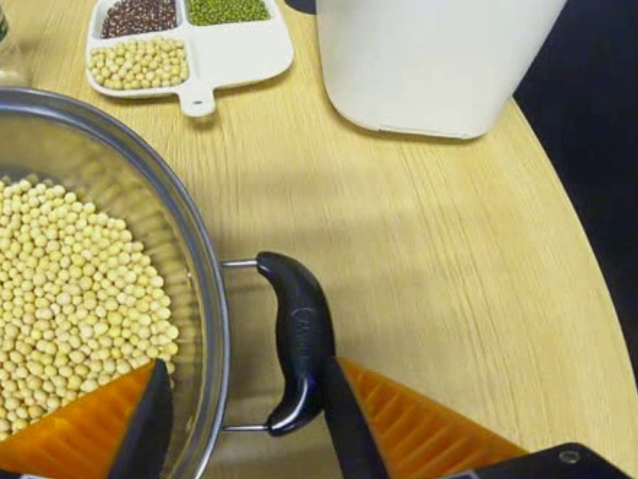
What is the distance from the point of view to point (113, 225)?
0.725ft

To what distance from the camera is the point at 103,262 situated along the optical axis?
8.41 inches

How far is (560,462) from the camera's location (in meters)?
0.079

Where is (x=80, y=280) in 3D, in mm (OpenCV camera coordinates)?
(-113, 24, 209)

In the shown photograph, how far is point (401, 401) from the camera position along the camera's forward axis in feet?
0.397

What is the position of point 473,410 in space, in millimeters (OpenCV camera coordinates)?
(85, 101, 229)

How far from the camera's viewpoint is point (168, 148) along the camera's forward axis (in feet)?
0.899

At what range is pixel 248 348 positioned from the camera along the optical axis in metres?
0.226

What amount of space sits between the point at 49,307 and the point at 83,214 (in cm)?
5.7

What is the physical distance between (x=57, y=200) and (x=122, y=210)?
1.67 inches

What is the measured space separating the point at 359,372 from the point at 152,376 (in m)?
0.062

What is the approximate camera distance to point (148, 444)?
4.17 inches

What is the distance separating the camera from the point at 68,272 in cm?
20.9

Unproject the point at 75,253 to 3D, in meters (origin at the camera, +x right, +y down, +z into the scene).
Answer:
(-0.118, 0.009, 0.213)

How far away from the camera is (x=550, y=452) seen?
0.083 meters
